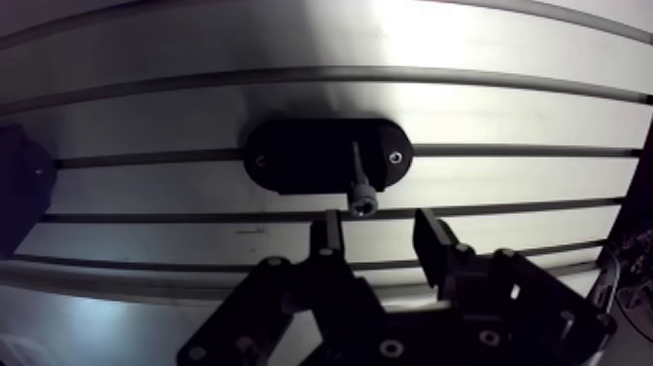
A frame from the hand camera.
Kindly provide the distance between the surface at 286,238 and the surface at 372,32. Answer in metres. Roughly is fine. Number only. 0.15
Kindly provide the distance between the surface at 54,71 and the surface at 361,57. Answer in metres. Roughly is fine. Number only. 0.20
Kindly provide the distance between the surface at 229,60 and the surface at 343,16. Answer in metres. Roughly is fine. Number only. 0.07
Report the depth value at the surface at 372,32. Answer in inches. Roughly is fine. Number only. 8
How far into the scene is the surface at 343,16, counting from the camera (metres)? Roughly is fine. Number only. 0.19
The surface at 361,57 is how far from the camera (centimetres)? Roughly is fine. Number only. 20
